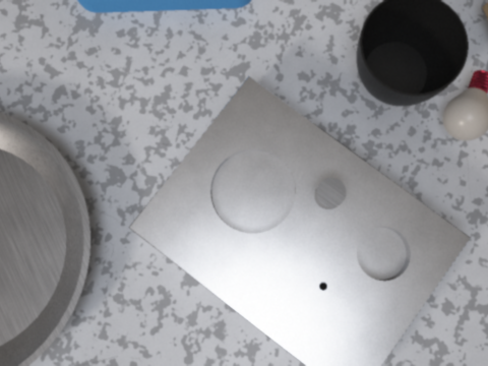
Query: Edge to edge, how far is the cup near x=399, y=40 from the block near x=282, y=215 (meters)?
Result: 0.03
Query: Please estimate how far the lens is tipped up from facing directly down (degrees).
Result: 9
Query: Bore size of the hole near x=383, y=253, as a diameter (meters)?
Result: 0.03
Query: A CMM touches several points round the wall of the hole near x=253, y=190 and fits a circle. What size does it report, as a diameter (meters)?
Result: 0.05
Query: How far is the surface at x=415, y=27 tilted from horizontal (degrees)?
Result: 74
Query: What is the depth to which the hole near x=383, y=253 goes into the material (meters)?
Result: 0.01
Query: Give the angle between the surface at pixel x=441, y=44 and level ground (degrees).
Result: 78
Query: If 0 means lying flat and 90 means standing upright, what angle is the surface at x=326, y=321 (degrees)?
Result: 0
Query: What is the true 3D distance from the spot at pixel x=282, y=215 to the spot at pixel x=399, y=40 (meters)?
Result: 0.13
